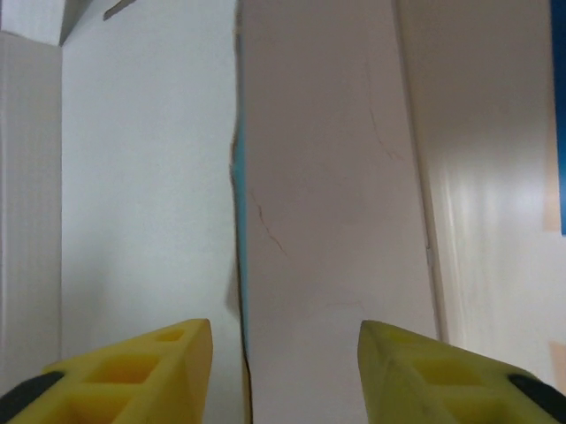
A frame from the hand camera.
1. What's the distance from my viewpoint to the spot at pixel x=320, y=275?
0.313 m
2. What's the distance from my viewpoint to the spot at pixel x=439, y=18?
0.389 m
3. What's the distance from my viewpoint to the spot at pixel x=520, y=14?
0.336 m
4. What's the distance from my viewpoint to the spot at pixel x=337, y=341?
0.329 m
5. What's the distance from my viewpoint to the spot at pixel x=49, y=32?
0.180 m
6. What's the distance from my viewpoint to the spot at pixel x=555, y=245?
0.367 m
